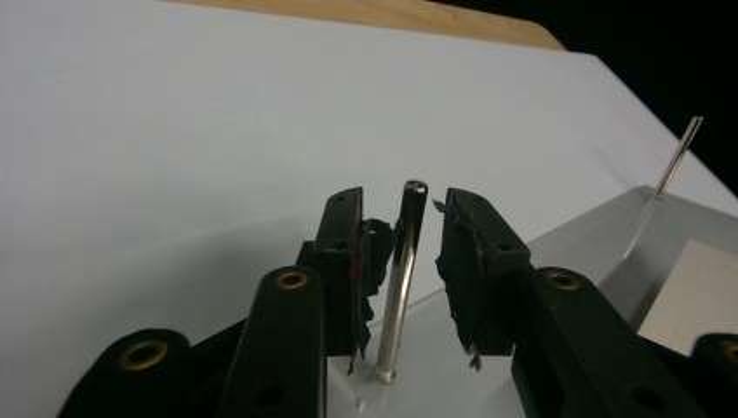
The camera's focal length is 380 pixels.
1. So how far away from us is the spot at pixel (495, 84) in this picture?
31.2 centimeters
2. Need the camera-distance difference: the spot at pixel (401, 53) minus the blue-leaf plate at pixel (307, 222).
not in frame
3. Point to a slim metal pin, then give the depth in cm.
(399, 279), 10.0 centimeters
